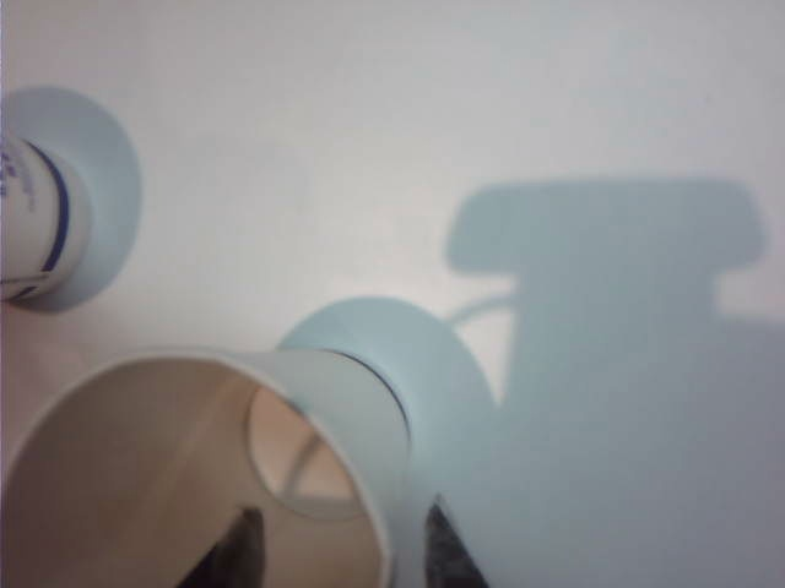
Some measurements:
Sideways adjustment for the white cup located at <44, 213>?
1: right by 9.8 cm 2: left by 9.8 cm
2: left by 9.8 cm
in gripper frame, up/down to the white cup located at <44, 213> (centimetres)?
Up by 1.5 cm.
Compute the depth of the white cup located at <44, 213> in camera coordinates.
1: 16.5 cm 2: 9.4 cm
1: 16.5 cm
